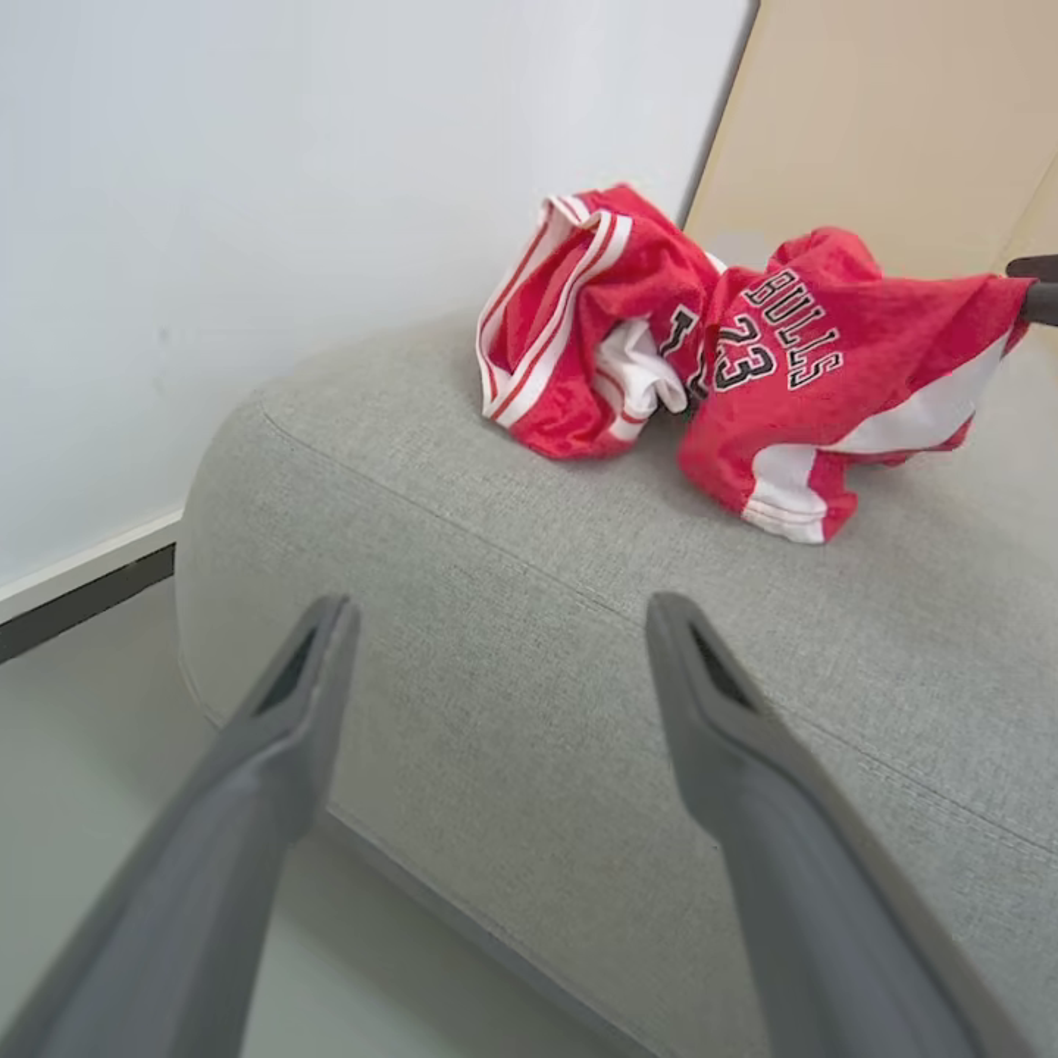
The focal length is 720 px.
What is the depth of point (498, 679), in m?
0.337
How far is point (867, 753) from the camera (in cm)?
29.0
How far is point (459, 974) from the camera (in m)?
0.487
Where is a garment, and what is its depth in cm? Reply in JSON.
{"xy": [830, 362], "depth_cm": 32.4}
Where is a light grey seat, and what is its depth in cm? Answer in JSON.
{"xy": [942, 644], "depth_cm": 31.8}
